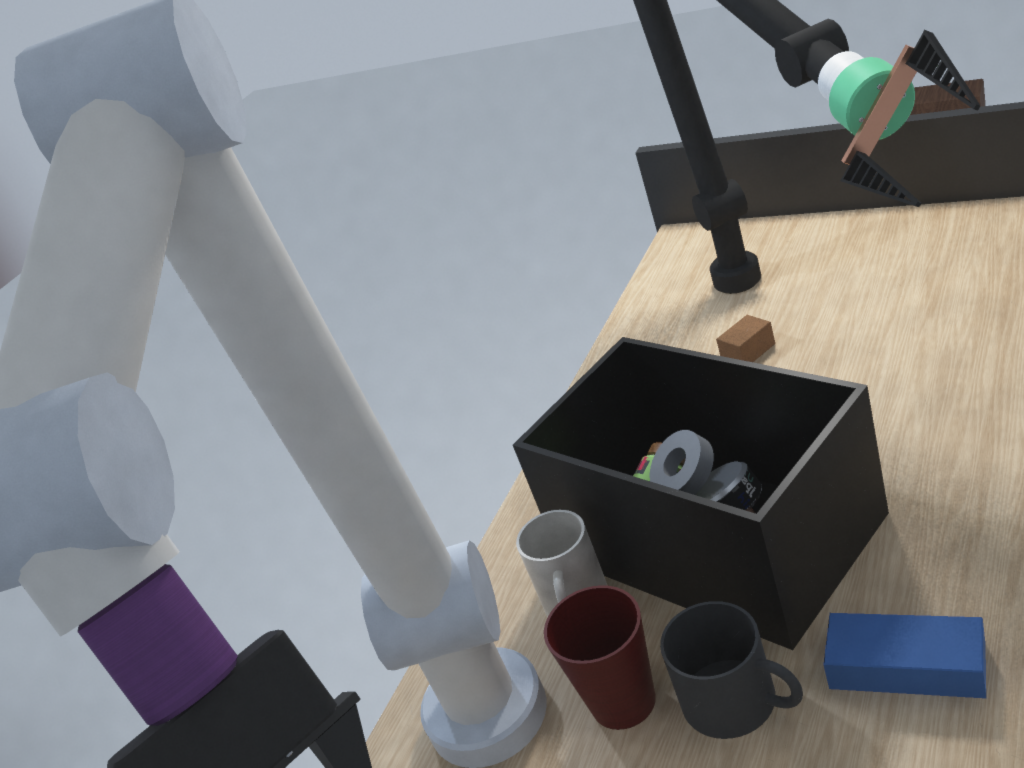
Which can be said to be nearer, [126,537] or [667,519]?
[126,537]

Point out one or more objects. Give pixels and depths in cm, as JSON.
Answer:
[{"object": "box", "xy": [746, 339], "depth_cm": 138.7}]

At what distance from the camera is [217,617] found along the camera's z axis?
282.3cm

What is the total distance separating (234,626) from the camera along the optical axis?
9.096 feet

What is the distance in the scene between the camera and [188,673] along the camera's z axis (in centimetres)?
55.1

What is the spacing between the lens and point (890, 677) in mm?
940

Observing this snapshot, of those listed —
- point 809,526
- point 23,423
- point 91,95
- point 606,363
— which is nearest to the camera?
point 23,423

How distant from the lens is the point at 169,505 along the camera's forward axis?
0.589 meters

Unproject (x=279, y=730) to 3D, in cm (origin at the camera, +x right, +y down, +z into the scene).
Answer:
(-12.4, 18.5, 57.6)

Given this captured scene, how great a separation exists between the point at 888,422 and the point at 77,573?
953 mm

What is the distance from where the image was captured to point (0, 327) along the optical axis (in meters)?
5.031

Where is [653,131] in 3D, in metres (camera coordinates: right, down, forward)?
(0.586, -1.046, 4.466)

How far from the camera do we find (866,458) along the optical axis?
1.060 metres

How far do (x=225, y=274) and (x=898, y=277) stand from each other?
1.035m

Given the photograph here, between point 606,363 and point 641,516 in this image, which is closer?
point 641,516

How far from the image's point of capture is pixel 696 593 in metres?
1.074

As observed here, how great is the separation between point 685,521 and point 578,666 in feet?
0.555

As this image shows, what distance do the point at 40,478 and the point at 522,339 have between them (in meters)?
2.963
